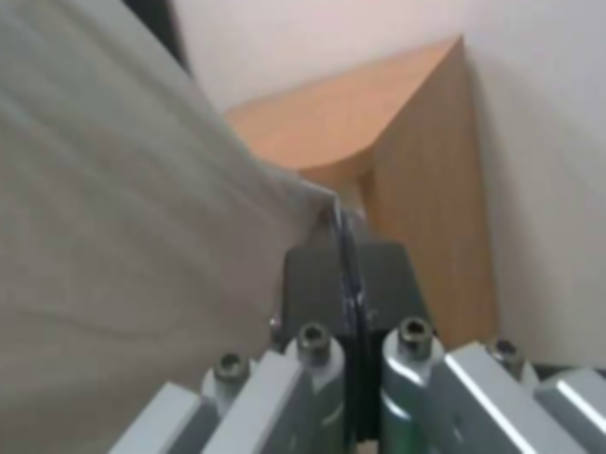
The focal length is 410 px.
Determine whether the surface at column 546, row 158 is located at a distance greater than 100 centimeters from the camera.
no
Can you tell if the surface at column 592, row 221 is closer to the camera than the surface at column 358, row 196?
no
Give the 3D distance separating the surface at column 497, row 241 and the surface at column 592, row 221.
11.6 centimeters
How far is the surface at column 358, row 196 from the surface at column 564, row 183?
37.8 centimeters
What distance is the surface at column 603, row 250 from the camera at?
53.3 centimeters
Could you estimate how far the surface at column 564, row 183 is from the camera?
52.6 centimeters
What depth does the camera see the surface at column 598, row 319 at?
56.6 centimeters
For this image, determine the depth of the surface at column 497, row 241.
59.7 centimeters
